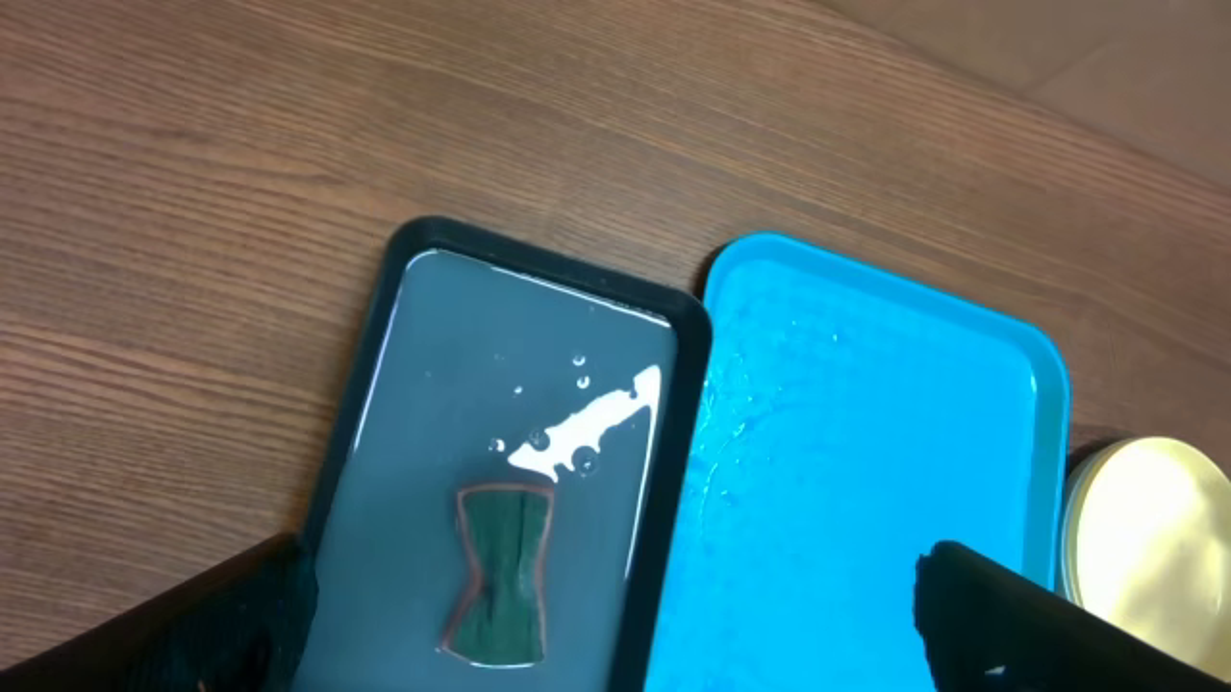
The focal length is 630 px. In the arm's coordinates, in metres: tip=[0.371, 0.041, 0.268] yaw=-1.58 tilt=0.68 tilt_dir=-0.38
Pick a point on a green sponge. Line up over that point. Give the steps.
Green sponge: pixel (497, 625)
Going straight down, the gripper lands at: (479, 484)
Error right in the image ~ 0.012 m
Error up in the image ~ -0.073 m
Image right, in the arm's axes = (cos(yaw), sin(yaw)) = (cos(-1.58), sin(-1.58)) = (-0.009, -1.000)
Image up, in the arm's axes = (-sin(yaw), cos(yaw)) = (1.000, -0.009)
Move = error right * image right + error up * image up = 0.012 * (-0.009, -1.000) + (-0.073) * (1.000, -0.009) = (-0.073, -0.011) m
Goal = tip + move = (0.371, 0.041) + (-0.073, -0.011) = (0.298, 0.030) m
Distance to move = sqrt((-0.073)**2 + (-0.011)**2) = 0.074 m
Lined up to begin with (within 0.02 m)? 0.074 >= 0.02, so no
